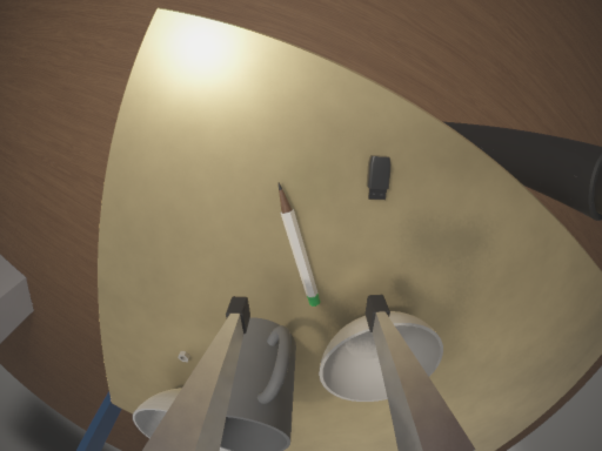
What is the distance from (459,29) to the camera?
71.5 centimetres

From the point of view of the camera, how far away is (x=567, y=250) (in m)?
0.227

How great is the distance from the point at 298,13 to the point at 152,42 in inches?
31.90

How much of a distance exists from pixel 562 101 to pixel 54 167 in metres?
2.442

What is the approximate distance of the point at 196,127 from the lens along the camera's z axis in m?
0.196

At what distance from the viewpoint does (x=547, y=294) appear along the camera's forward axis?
0.252 metres

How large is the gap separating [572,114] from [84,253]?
2.541m

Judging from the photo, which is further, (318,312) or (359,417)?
(359,417)

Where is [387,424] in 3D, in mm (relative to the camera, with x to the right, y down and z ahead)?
(141, 326, 351)

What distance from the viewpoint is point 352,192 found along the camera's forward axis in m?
0.213

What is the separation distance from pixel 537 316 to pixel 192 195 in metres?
0.449

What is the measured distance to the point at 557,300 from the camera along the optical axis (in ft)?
0.841

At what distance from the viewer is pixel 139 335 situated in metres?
0.286

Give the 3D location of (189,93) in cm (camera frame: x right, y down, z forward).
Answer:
(-8.7, -10.3, 18.5)

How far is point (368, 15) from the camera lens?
72.8 cm

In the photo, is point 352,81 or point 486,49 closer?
point 352,81
